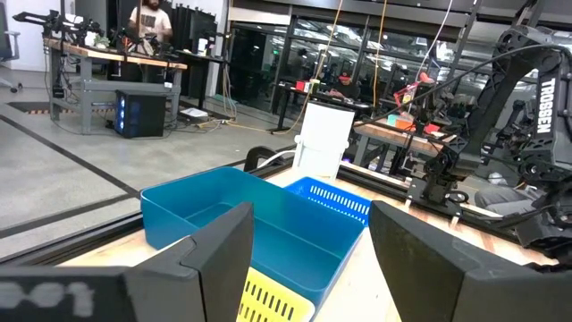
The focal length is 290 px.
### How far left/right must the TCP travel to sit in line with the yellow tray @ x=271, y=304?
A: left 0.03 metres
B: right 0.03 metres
A

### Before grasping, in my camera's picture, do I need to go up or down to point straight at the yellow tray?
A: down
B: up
A

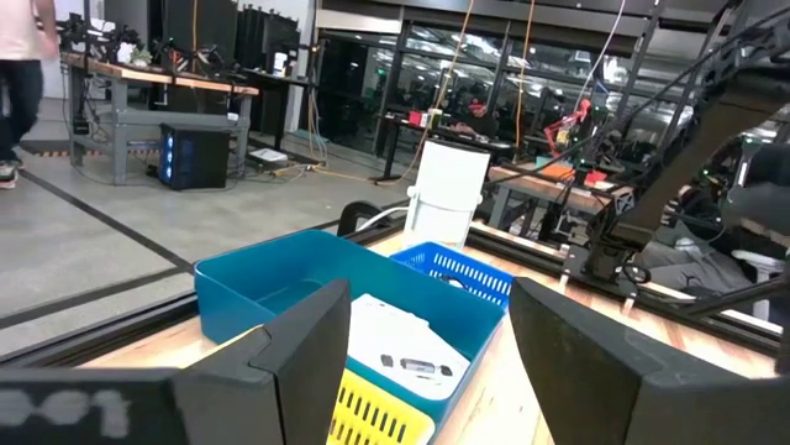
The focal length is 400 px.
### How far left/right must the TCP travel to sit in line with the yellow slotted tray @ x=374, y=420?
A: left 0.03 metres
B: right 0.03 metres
A

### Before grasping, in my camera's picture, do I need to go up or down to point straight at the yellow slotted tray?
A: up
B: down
B

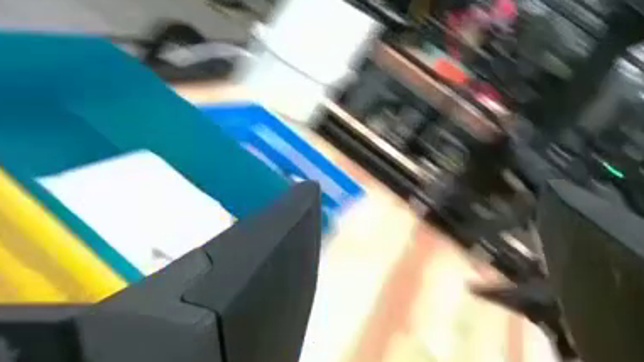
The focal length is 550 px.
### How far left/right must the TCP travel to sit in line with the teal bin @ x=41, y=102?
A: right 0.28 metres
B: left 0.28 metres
B

